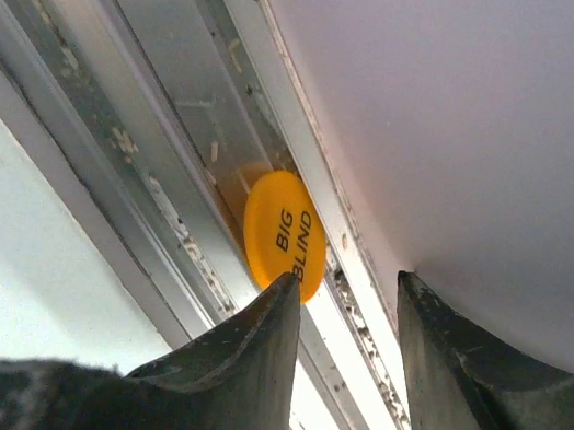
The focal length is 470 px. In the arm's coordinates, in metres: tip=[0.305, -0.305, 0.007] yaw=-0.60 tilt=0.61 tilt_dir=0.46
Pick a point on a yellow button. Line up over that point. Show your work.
Yellow button: at (283, 231)
Spot straight below the gripper: (317, 239)
Error right in the image ≈ -0.015 m
Error up in the image ≈ 0.009 m
Image right, in the arm's axes = (cos(yaw), sin(yaw)) = (cos(-0.60), sin(-0.60)) = (0.825, -0.565)
Image up, in the arm's axes = (-sin(yaw), cos(yaw)) = (0.565, 0.825)
Move = error right * image right + error up * image up = -0.015 * (0.825, -0.565) + 0.009 * (0.565, 0.825) = (-0.007, 0.016) m
Goal = tip + move = (0.305, -0.305) + (-0.007, 0.016) = (0.298, -0.289) m
Distance to move = sqrt((-0.007)^2 + 0.016^2) = 0.017 m
Lined up already (within 0.02 m)? 0.017 < 0.02, so yes
